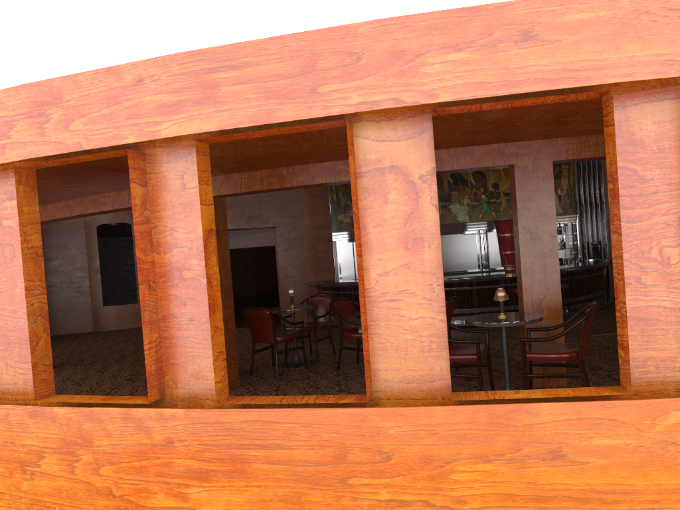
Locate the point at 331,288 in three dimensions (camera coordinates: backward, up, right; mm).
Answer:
(-13705, -590, -193)

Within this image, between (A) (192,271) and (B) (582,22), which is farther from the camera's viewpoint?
(A) (192,271)

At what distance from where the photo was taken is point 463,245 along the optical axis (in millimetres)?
15101

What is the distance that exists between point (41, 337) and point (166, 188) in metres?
1.27

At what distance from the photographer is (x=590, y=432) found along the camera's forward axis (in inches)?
109

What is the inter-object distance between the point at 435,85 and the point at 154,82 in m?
1.50

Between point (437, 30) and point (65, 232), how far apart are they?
466 inches

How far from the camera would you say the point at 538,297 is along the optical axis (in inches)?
212

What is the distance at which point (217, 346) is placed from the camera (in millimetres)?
3259

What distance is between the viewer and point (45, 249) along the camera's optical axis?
12637 mm

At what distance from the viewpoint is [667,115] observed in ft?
9.46

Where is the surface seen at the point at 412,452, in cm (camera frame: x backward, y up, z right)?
(-290, -93, 35)

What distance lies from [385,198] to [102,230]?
17460 mm

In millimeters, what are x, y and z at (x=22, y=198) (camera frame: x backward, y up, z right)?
(-3610, 394, -1948)

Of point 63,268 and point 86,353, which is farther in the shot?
point 63,268

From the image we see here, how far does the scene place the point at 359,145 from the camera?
3.11 meters

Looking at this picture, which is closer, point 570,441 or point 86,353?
point 570,441

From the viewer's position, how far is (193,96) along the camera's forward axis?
3.09 meters

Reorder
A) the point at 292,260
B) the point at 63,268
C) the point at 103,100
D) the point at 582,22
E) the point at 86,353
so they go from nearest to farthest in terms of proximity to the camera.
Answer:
the point at 582,22 < the point at 103,100 < the point at 86,353 < the point at 63,268 < the point at 292,260

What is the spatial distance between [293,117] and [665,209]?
1.90 m

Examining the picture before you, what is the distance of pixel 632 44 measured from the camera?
2681 millimetres

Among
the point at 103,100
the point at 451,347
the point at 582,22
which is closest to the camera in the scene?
the point at 582,22

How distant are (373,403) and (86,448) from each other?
1.70 metres
